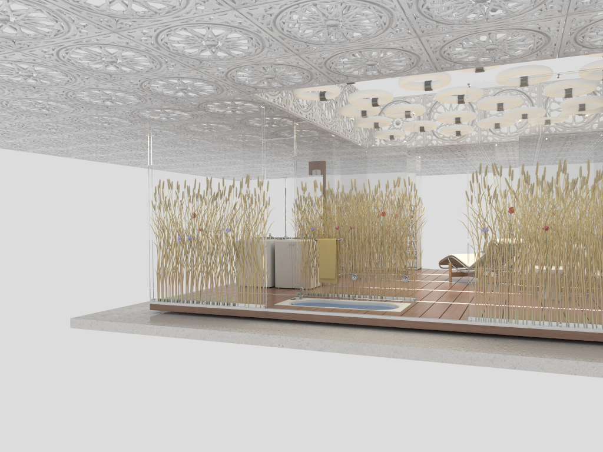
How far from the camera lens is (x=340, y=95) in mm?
10384

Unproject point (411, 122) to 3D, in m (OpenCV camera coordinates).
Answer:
(1.51, -1.43, 7.16)

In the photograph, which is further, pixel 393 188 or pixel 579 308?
pixel 393 188

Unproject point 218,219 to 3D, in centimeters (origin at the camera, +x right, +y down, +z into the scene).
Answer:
(-110, -9, 692)

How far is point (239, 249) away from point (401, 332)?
230 cm

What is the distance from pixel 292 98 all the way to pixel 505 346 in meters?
4.89

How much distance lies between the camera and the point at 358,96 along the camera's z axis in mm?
7994

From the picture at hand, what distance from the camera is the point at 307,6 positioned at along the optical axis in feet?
13.4

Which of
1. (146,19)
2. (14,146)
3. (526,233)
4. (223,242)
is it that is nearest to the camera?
(146,19)

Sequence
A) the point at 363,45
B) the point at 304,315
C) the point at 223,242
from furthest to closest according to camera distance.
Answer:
1. the point at 223,242
2. the point at 304,315
3. the point at 363,45

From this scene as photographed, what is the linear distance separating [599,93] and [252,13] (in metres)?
3.52

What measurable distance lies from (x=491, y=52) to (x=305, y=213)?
138 inches

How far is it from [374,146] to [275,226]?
272 cm

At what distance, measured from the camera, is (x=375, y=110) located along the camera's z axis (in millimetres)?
8930

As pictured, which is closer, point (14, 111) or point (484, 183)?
point (484, 183)

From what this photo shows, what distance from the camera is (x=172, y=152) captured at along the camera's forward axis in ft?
23.6

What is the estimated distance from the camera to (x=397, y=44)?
502 centimetres

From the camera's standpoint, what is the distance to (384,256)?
733cm

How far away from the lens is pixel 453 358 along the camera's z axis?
5.11 metres

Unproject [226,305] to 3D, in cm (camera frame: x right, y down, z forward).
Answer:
(-99, 105, 689)

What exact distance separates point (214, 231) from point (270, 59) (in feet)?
8.27

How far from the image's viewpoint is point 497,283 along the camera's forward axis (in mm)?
5581
